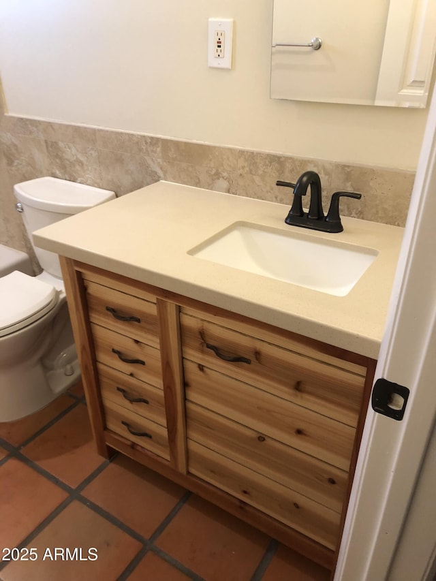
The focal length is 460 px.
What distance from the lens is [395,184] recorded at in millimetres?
1231

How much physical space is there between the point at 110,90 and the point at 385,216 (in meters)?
1.04

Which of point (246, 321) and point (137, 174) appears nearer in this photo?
point (246, 321)

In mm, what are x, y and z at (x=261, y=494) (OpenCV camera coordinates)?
(119, 550, 1232)

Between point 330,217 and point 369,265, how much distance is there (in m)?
0.18

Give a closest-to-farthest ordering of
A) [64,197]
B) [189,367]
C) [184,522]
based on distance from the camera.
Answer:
[189,367] → [184,522] → [64,197]

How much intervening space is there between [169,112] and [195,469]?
114cm

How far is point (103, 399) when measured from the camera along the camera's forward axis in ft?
4.88

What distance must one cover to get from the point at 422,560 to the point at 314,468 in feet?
1.28

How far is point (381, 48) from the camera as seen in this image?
1104 mm

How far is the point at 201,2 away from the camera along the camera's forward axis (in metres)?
1.31

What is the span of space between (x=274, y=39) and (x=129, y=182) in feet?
2.41

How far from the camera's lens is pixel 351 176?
1.28 meters

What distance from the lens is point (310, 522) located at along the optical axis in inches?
46.2

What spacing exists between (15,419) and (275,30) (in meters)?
1.63

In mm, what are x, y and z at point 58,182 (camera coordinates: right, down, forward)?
(-658, -446, 1882)

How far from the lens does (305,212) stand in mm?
1310

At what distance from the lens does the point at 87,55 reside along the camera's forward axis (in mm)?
1603

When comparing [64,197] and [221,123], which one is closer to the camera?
[221,123]

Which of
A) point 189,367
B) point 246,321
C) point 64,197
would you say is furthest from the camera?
point 64,197

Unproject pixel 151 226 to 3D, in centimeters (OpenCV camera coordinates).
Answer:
(-18, -18, 127)

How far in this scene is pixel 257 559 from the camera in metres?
1.33

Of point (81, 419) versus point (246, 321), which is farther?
point (81, 419)
